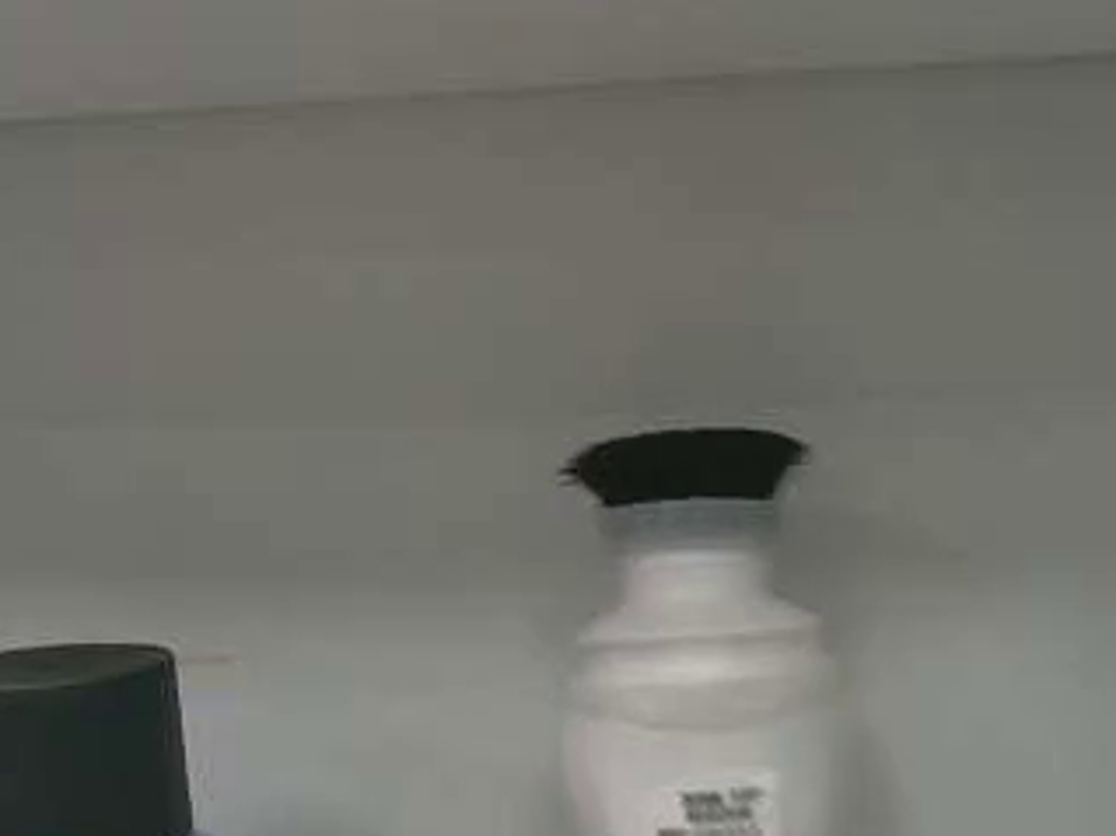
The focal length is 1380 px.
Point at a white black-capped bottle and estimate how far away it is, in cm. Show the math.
Position in the image: (694, 764)
Edges: (564, 747), (833, 739)
Apparent size = sqrt((833 - 564)^2 + (747 - 739)^2) = 269 px
True size: about 3.7 cm
Distance = focal length * true size / apparent size = 1380 * 3.7 / 269 = 19.0 cm
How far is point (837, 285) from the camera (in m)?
0.23
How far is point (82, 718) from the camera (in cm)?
17.6
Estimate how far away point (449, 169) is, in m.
0.23
